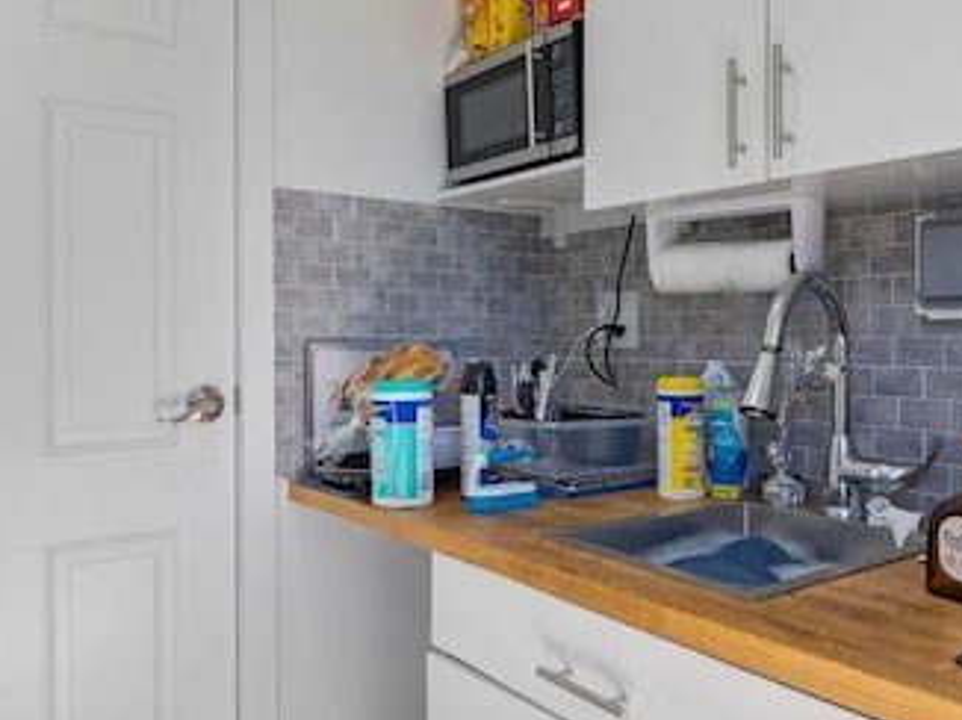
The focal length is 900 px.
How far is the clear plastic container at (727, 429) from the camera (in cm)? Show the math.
Edges: (722, 362), (727, 499)
Physical size ≈ 24.1 cm
Size in pixels = √((727 − 722)² + (499 − 362)²) = 137 px
Distance from the camera = focal length × physical size ÷ size in pixels = 900 × 24.1 ÷ 137 = 158.3 cm
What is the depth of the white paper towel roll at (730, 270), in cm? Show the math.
Edges: (648, 270), (793, 266)
Physical size ≈ 25.1 cm
Size in pixels = √((793 − 648)² + (270 − 266)²) = 145 px
Distance from the camera = focal length × physical size ÷ size in pixels = 900 × 25.1 ÷ 145 = 155.8 cm
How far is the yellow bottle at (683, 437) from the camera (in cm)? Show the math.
Edges: (679, 373), (682, 501)
Physical size ≈ 22.3 cm
Size in pixels = √((682 − 679)² + (501 − 373)²) = 128 px
Distance from the camera = focal length × physical size ÷ size in pixels = 900 × 22.3 ÷ 128 = 156.8 cm
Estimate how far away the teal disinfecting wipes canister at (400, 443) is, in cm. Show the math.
Edges: (401, 379), (400, 509)
Physical size ≈ 21.6 cm
Size in pixels = √((401 − 400)² + (509 − 379)²) = 130 px
Distance from the camera = focal length × physical size ÷ size in pixels = 900 × 21.6 ÷ 130 = 149.5 cm
